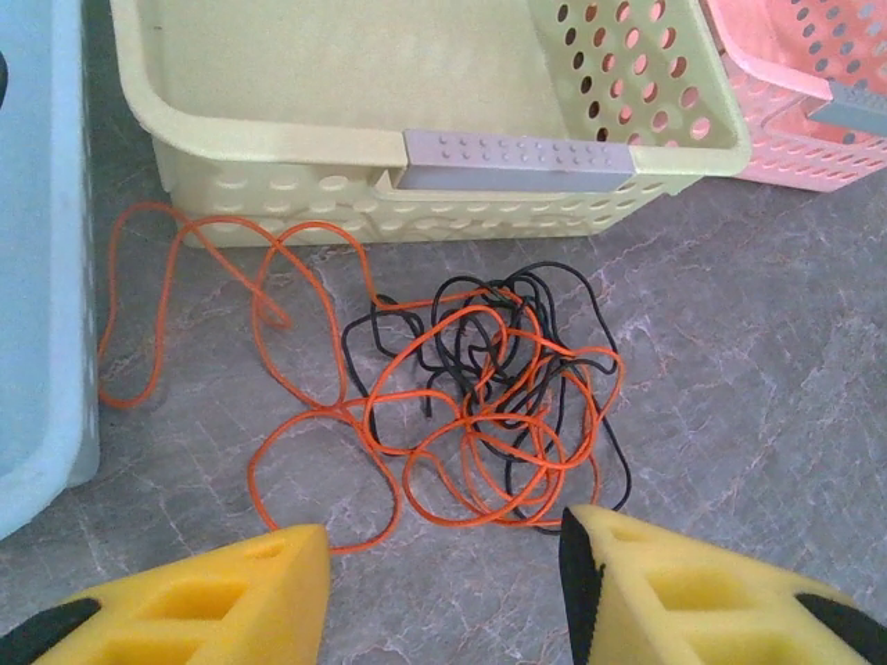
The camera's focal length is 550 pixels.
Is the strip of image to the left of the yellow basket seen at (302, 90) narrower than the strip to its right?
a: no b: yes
b
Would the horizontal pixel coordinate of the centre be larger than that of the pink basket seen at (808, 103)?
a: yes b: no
b
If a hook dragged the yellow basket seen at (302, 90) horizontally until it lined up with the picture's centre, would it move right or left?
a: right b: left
a
